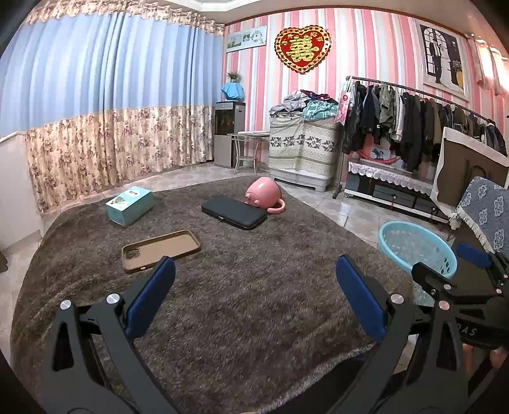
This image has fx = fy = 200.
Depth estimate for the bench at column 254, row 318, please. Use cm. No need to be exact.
22 centimetres
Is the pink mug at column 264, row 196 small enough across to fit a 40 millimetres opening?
no
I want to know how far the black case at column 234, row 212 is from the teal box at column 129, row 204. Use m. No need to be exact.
0.25 metres
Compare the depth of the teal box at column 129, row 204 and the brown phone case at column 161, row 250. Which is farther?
the teal box
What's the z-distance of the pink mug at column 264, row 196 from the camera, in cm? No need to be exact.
47 centimetres
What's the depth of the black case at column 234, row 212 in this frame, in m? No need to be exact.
0.46 metres
